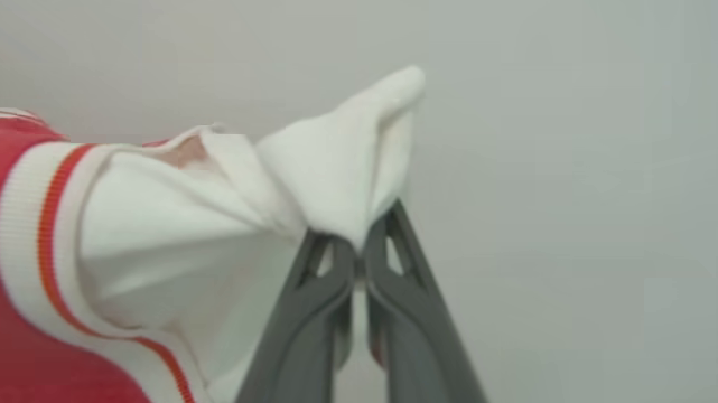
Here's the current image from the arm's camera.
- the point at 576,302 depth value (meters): 0.364
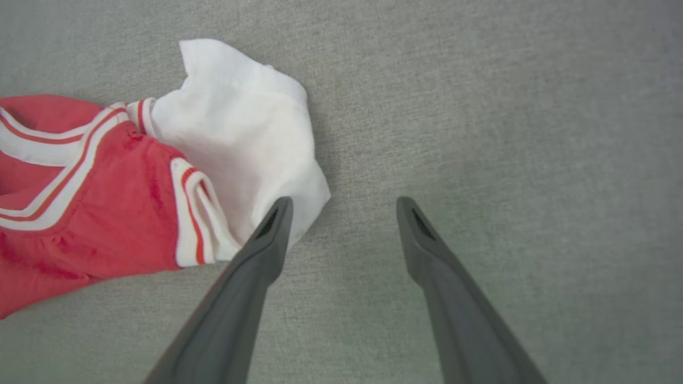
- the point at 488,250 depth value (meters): 0.117
